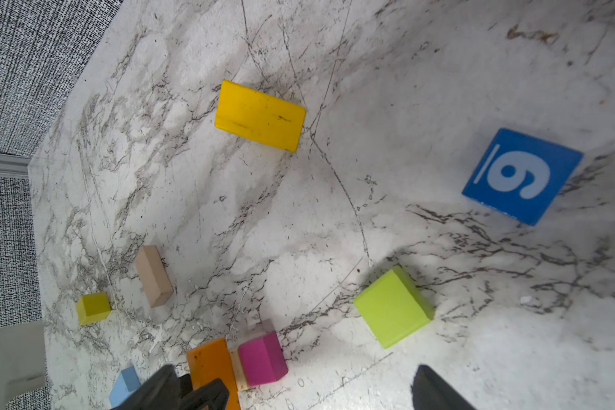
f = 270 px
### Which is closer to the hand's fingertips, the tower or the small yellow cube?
The tower

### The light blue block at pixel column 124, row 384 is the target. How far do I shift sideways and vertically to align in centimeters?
21.1 centimetres to the left and 22.1 centimetres down

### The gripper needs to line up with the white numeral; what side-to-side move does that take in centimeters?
9.5 centimetres to the right

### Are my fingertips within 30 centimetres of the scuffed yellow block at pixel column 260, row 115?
Yes

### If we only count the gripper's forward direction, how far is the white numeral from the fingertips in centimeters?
4.5 centimetres

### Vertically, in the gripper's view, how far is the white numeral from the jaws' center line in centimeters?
5.7 centimetres up

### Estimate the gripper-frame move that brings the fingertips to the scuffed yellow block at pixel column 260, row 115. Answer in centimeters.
2.2 centimetres to the left, 7.1 centimetres up and 13.3 centimetres forward

